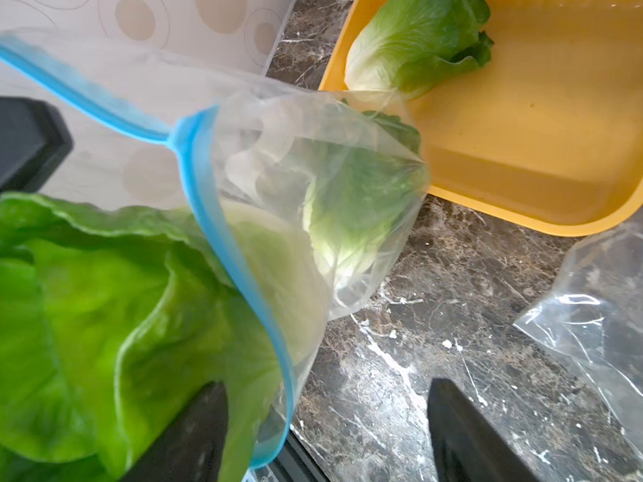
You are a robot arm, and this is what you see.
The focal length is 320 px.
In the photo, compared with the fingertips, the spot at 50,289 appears higher.
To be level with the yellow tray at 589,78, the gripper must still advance 0.28 metres.
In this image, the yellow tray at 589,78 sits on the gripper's right.
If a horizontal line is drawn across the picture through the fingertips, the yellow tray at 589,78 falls above it.
